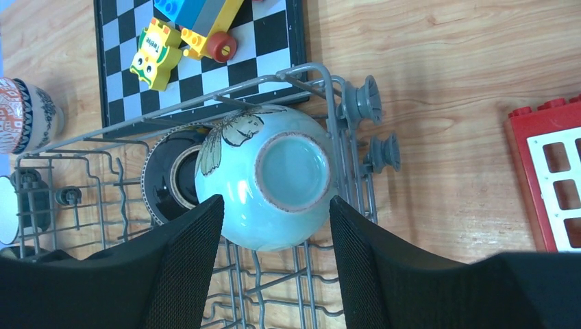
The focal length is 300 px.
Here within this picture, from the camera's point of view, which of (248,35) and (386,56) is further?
(248,35)

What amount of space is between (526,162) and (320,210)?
129 mm

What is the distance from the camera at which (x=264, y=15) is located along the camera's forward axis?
0.28 metres

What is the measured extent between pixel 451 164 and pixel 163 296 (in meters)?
0.22

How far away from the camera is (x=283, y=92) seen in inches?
10.66

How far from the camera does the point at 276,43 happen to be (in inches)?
10.71

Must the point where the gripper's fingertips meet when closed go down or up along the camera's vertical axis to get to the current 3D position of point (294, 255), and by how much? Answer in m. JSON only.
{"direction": "down", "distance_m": 0.070}

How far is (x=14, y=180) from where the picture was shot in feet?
1.27

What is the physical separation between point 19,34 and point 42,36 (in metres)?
0.09

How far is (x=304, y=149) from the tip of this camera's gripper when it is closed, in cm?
5.1

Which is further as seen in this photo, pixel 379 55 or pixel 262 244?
pixel 379 55

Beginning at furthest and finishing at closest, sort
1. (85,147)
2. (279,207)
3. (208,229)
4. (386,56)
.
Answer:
(85,147) → (386,56) → (279,207) → (208,229)

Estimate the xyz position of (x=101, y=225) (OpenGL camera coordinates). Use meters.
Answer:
(-0.282, -0.094, -0.441)

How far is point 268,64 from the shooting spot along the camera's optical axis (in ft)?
0.91

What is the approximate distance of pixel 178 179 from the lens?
0.23m

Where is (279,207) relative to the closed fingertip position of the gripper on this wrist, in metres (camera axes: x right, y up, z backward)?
(0.001, -0.007, -0.030)

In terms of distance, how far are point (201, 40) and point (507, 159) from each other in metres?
0.27

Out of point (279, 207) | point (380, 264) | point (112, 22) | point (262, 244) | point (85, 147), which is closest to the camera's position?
point (380, 264)

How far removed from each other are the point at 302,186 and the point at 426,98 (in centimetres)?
12.8

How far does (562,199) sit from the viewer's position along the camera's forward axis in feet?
0.56

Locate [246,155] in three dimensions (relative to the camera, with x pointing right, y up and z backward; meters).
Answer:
(-0.026, 0.004, -0.186)

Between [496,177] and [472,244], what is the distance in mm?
52

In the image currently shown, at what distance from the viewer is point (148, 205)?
0.800 ft

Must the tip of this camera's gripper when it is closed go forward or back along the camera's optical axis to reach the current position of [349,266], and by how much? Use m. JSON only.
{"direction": "back", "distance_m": 0.049}

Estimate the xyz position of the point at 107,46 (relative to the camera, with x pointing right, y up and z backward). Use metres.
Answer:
(-0.247, 0.159, -0.400)

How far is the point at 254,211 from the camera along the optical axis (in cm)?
18.8
